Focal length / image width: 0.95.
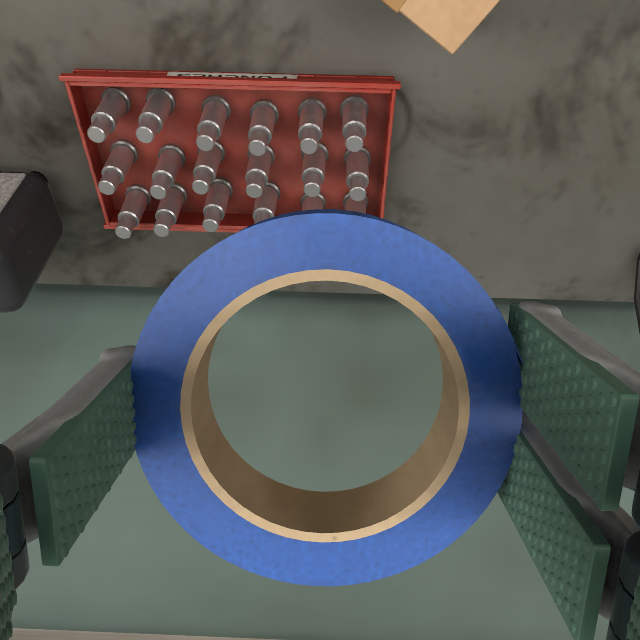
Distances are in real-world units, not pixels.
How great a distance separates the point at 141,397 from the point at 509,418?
10.5 centimetres

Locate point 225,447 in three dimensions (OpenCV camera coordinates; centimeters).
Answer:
(-3.1, 4.1, 19.8)

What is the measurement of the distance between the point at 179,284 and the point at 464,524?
108 mm

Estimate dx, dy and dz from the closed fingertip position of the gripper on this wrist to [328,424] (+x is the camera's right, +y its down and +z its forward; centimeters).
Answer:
(0.7, 8.3, 46.7)

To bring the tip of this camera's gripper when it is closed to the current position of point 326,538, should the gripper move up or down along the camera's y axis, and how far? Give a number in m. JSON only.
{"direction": "down", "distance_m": 0.038}

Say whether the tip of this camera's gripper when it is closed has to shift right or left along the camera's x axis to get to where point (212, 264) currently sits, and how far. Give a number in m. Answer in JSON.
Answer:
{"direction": "left", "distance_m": 0.030}

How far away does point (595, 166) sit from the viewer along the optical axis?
2.054 feet

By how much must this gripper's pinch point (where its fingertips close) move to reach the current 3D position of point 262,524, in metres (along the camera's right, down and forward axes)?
(-0.019, 0.034, 0.008)

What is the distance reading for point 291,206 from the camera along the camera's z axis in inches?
26.33

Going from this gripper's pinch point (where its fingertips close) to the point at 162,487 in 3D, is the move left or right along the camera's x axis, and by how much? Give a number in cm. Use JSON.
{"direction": "left", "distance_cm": 4.8}

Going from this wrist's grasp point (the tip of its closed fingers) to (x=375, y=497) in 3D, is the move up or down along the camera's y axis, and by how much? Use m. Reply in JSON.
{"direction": "down", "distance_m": 0.030}

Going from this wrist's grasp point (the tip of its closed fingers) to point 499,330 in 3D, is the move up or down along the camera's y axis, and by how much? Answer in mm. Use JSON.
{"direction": "up", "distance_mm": 24}

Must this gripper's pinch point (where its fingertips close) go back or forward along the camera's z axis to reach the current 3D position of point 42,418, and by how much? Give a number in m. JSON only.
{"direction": "back", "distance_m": 0.034}

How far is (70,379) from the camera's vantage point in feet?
2.233

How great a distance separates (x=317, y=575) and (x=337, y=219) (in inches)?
4.21

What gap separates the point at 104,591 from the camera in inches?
20.43

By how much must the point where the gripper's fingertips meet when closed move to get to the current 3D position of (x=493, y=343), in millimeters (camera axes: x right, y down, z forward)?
(46, -21, -5)

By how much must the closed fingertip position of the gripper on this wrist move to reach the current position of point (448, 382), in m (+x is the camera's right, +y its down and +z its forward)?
(0.038, -0.008, 0.013)

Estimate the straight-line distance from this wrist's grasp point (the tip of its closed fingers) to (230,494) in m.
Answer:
0.038

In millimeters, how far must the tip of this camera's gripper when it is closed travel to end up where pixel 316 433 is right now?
468
